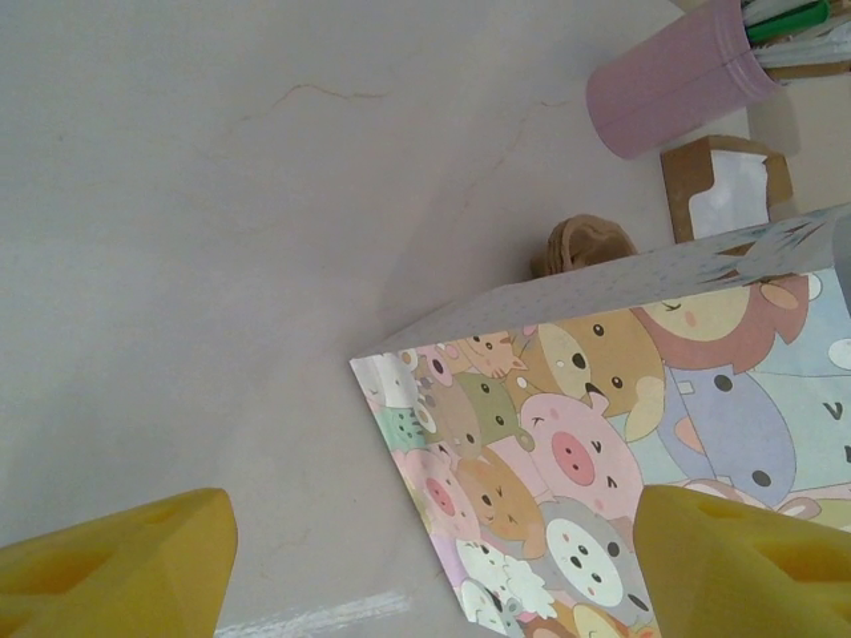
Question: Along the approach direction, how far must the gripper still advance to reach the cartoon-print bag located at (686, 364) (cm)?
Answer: Roughly 8.4 centimeters.

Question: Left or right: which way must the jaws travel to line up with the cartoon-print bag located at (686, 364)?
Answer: Right.

